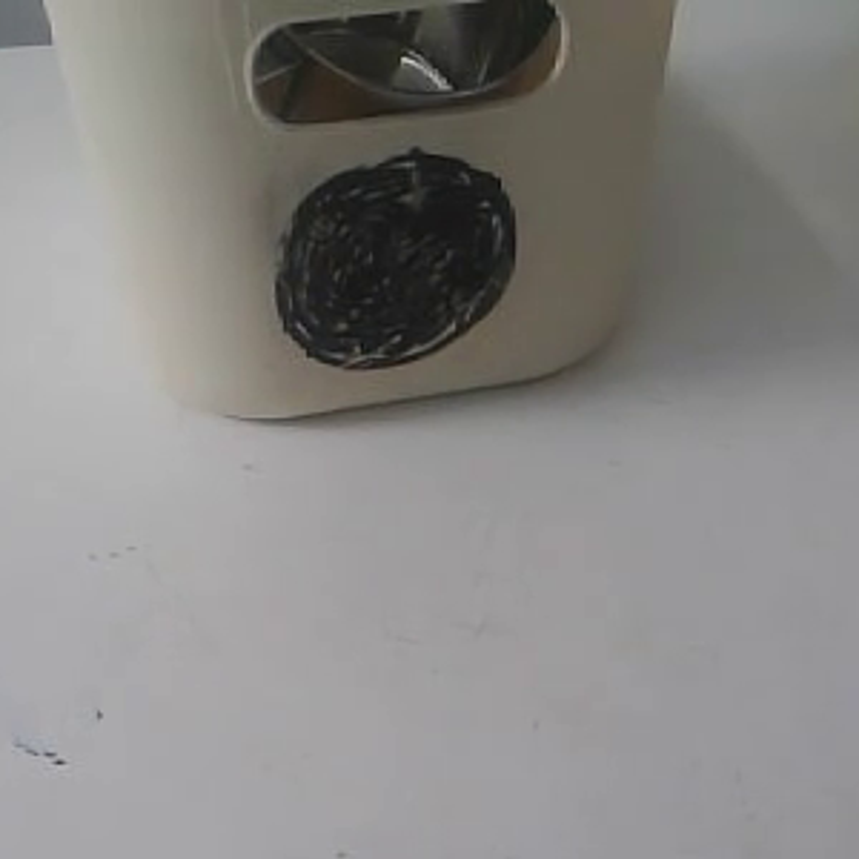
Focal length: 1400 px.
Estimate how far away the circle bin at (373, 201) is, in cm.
38.9
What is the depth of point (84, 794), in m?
0.310
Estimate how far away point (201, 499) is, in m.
0.392
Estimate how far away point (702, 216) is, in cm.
50.6
